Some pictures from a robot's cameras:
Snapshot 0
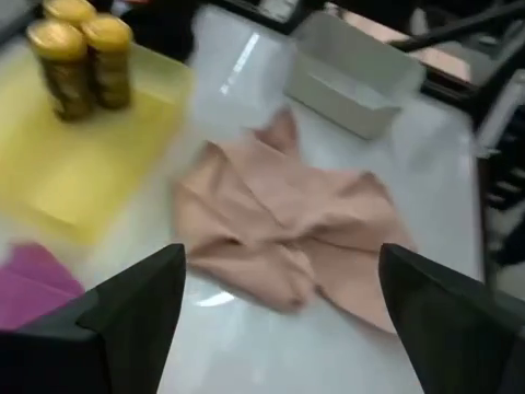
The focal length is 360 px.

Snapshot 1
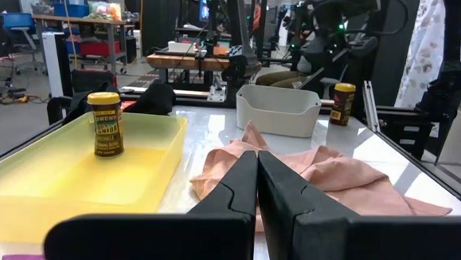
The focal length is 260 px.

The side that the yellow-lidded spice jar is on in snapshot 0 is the left.
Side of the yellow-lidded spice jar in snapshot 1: left.
